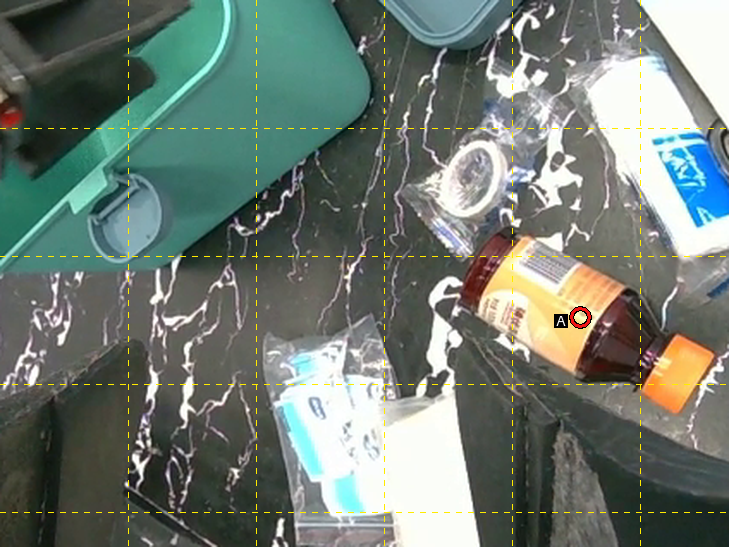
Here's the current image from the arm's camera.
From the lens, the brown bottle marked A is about 10.6 inches away.
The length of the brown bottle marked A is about 3.9 inches.
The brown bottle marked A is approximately 1.7 inches in width.
